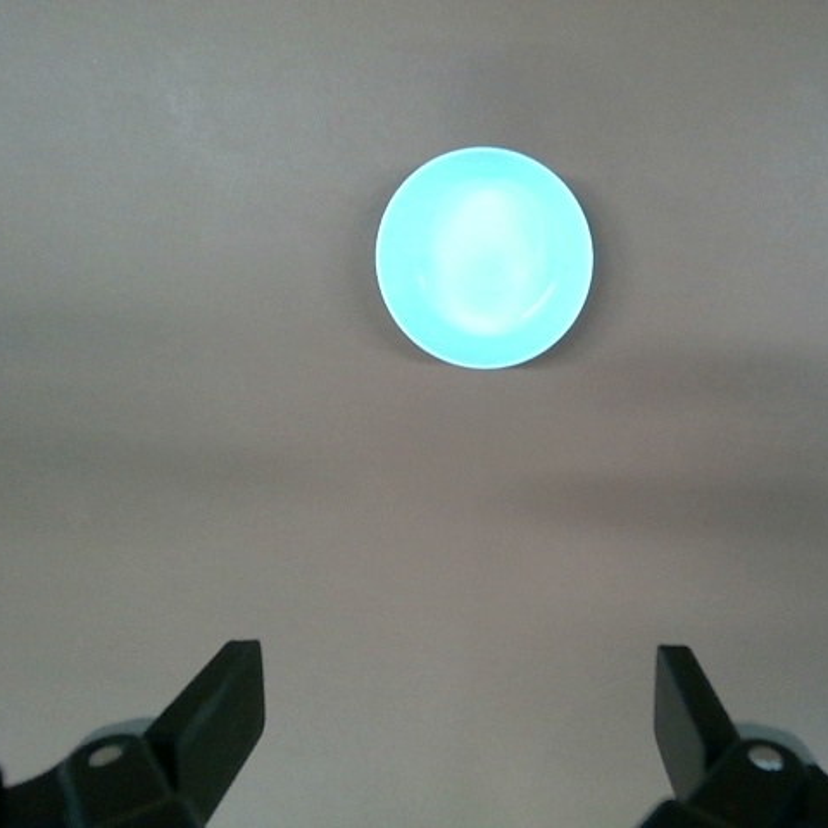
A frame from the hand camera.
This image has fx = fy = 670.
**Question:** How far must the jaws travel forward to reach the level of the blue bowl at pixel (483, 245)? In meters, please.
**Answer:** 0.246

